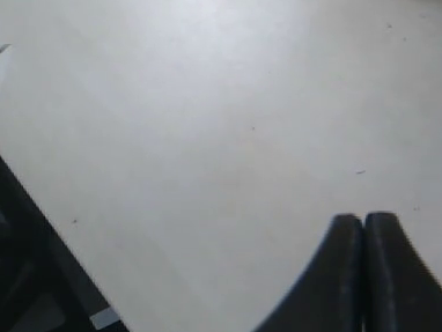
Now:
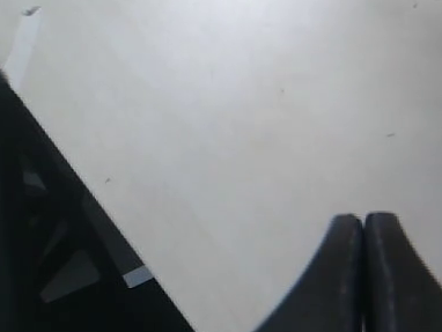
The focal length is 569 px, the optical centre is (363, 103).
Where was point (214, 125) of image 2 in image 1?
[185, 163]
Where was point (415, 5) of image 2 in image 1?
[385, 43]
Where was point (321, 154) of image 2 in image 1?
[292, 191]
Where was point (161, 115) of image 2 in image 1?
[131, 152]
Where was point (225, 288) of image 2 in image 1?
[193, 330]
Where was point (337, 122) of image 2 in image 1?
[308, 158]
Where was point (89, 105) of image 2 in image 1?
[57, 144]
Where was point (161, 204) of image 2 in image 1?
[129, 244]
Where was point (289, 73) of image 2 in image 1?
[261, 110]
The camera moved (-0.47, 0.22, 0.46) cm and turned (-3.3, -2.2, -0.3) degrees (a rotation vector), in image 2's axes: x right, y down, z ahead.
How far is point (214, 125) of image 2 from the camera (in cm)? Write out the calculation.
Match in image 1: (185, 163)
Lens distortion: small
Without the rotation = (185, 163) rotated by (3.3, 2.2, 0.3) degrees = (209, 129)
Parallax in x = 209 - 214 = -5 px, too small to triangulate
Depth ≈ 37.4 cm
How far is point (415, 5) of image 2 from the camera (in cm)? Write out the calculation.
Match in image 1: (385, 43)
Lens distortion: small
Without the rotation = (385, 43) rotated by (3.3, 2.2, 0.3) degrees = (408, 10)
Parallax in x = 408 - 415 = -7 px, too small to triangulate
Depth ≈ 35.7 cm
